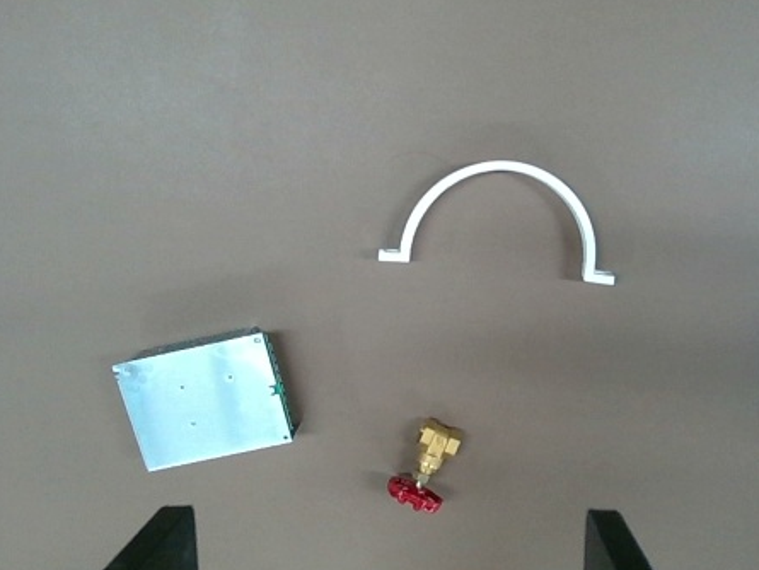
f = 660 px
(1) Measure the gap from the fingertips to the curved white plastic clip. (in inches)
Solution: 15.4
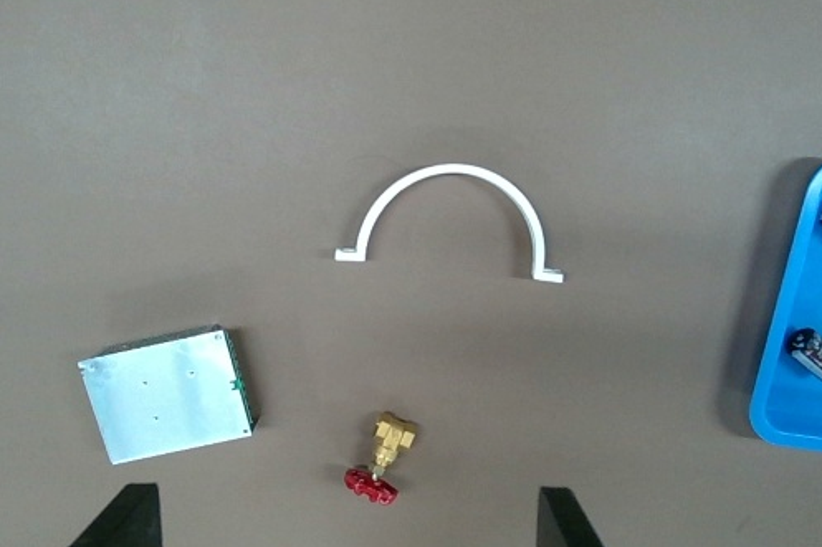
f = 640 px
(2) Measure the gap from the fingertips to the curved white plastic clip. (in inches)
Solution: 15.4
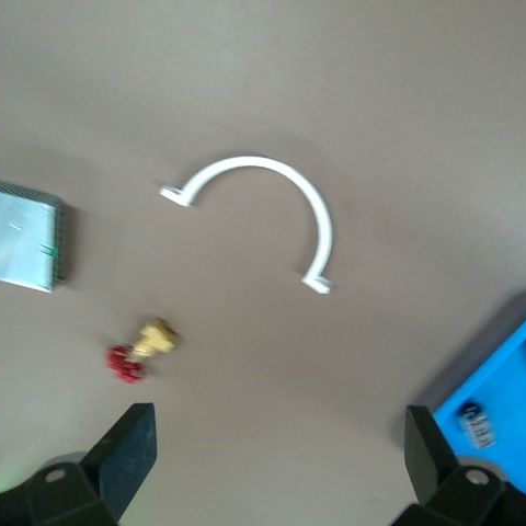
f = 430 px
(3) Measure the gap from the fingertips to the curved white plastic clip. (in inches)
Solution: 12.5
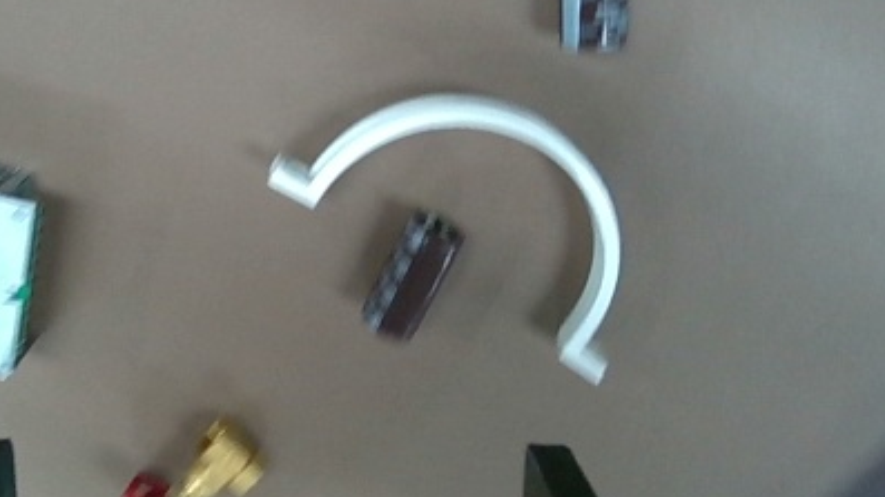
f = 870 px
(4) Measure the gap from the fingertips to the white curved clamp. (in inches)
Solution: 10.0
